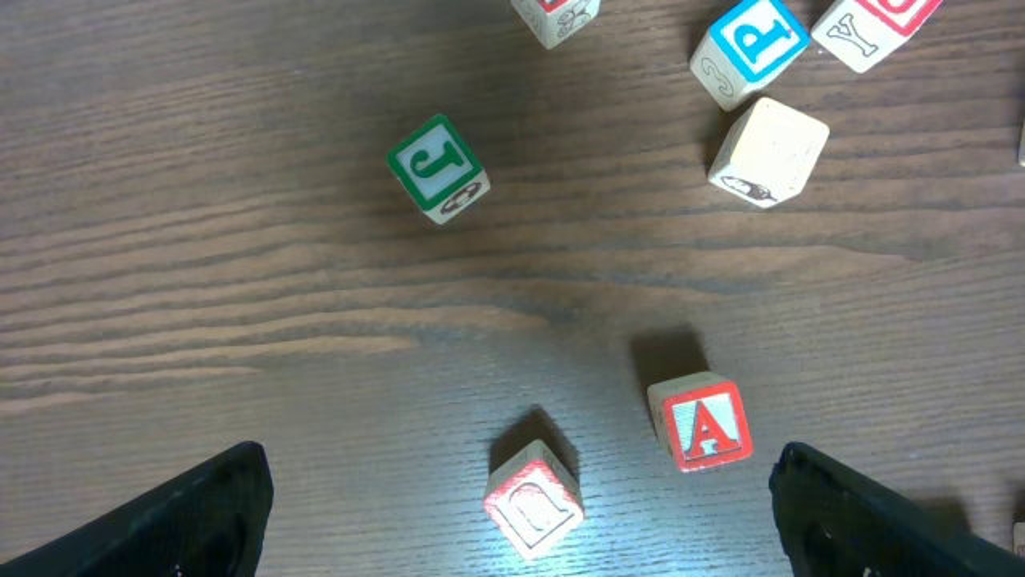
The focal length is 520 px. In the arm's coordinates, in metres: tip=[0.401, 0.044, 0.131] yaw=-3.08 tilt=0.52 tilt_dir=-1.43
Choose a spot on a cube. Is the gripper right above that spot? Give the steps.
Cube: pixel (702, 425)
Where the gripper would land: (526, 385)
Offset right in the picture ≈ 0.067 m
Offset up in the picture ≈ -0.011 m
Picture right, in the arm's axes = (cos(yaw), sin(yaw)) = (cos(-3.08), sin(-3.08)) = (-0.998, -0.062)
Picture up, in the arm's axes = (-sin(yaw), cos(yaw)) = (0.062, -0.998)
Move = offset right * picture right + offset up * picture up = 0.067 * (-0.998, -0.062) + (-0.011) * (0.062, -0.998) = (-0.068, 0.007) m
New position = tip + move = (0.401, 0.044) + (-0.068, 0.007) = (0.333, 0.051) m
Length of the move = sqrt((-0.068)^2 + 0.007^2) = 0.068 m
Lined up (within 0.02 m)? 0.068 >= 0.02, so no
